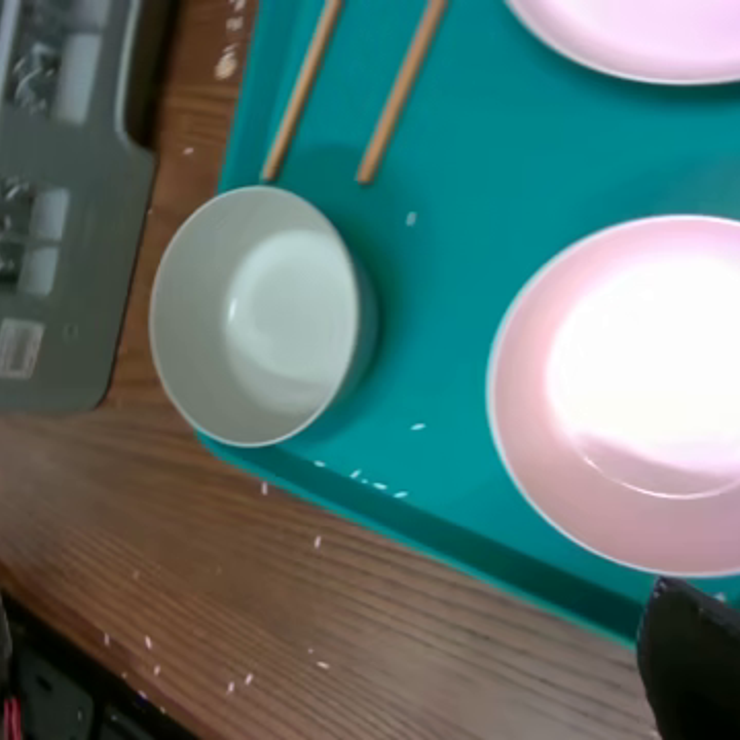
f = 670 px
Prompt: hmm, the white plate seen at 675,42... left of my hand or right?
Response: right

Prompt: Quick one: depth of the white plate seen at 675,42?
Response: 0.252 m

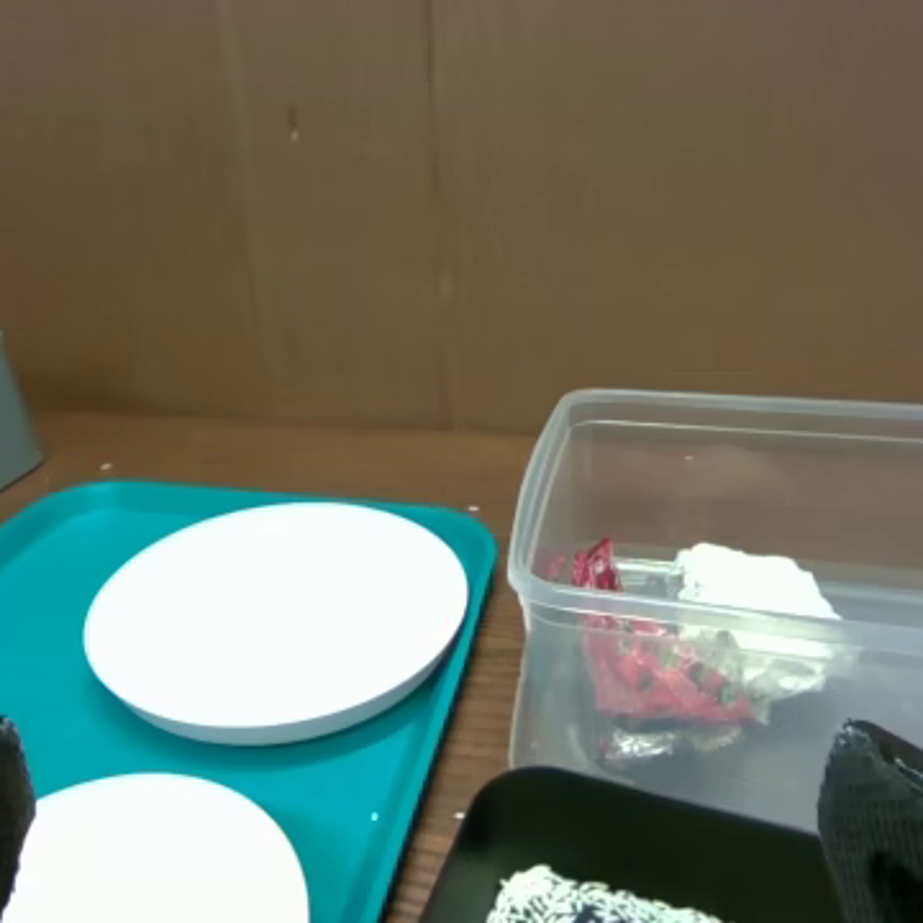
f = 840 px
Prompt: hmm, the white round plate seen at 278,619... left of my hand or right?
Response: left

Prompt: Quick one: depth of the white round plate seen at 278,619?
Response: 0.418 m

